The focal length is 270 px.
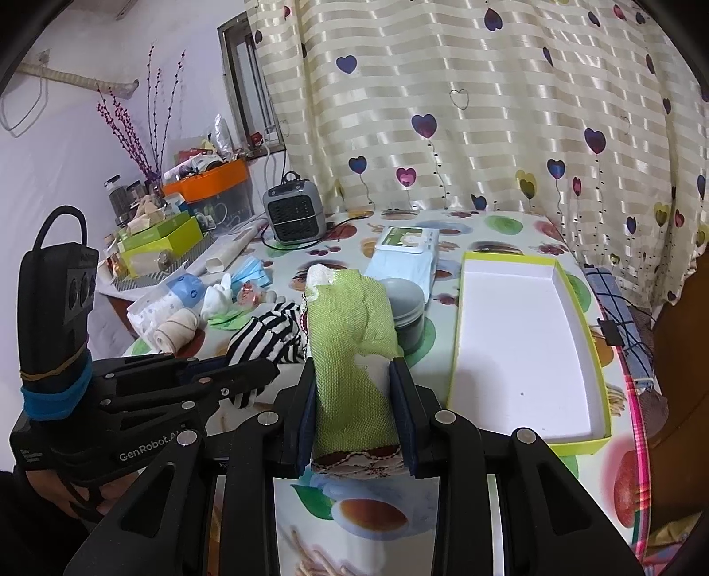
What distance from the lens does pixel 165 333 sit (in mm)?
320

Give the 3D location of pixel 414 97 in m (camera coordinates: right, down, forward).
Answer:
(0.145, -0.472, 0.506)

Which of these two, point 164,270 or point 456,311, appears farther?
point 164,270

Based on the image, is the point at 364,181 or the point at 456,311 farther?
the point at 364,181

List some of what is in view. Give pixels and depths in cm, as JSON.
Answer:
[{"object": "folded green towel", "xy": [352, 349], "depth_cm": 11.2}]

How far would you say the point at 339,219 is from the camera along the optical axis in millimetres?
659

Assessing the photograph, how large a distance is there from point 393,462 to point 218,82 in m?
1.038

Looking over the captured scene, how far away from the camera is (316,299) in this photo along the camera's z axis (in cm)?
13.2

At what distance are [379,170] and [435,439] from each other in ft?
2.170

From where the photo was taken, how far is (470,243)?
1.515 feet

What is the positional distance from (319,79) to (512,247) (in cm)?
58.0

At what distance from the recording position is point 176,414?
0.093 m

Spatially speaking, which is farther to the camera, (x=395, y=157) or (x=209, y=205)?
(x=209, y=205)

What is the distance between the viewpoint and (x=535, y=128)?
0.418 meters

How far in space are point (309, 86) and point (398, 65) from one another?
0.735 ft

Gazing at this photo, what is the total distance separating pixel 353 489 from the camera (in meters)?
0.178

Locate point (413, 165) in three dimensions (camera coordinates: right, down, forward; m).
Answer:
(0.150, -0.328, 0.610)

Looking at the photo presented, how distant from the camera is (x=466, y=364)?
25.6cm
